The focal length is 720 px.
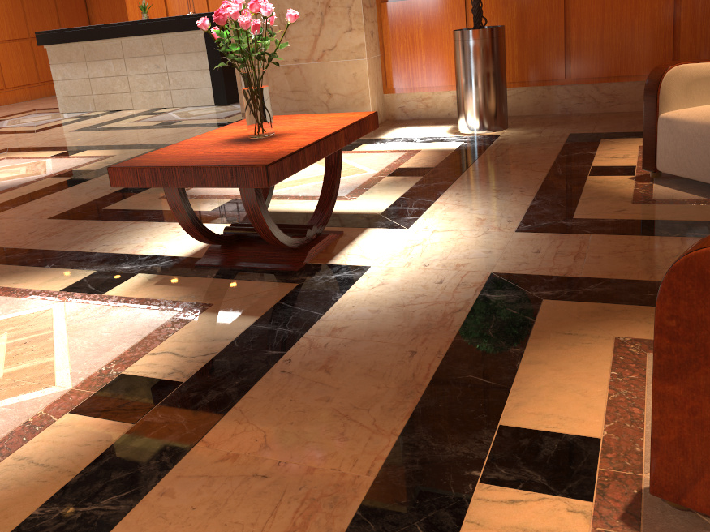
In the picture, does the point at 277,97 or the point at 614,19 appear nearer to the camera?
the point at 614,19

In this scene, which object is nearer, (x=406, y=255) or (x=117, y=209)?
(x=406, y=255)

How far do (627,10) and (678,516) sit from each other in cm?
497

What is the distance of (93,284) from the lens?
10.2ft

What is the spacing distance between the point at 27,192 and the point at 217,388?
144 inches

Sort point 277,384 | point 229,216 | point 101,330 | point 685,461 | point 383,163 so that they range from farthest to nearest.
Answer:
point 383,163 > point 229,216 > point 101,330 > point 277,384 > point 685,461

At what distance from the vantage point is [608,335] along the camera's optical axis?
2.24 m

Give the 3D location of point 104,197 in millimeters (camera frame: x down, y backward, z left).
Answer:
(-454, -4714, 1664)

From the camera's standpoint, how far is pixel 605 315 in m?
2.37

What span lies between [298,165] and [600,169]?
2.15m

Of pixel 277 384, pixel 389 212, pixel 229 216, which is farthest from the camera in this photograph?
pixel 229 216

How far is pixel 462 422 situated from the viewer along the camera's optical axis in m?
1.88

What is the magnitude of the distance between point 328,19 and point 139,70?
4.16 meters

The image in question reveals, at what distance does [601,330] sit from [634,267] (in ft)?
1.88

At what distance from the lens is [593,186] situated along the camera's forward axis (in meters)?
3.84

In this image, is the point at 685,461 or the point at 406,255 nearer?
the point at 685,461

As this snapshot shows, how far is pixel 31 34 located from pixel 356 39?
905 centimetres

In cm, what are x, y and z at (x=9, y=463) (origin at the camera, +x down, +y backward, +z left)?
(51, -188, 90)

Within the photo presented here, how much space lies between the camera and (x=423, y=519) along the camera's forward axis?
61.0 inches

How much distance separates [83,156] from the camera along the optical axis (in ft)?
20.8

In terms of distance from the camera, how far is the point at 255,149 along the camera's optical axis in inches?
112

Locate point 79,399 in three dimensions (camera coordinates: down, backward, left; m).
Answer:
(0.40, -2.17, 0.83)

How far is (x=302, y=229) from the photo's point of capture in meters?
3.22
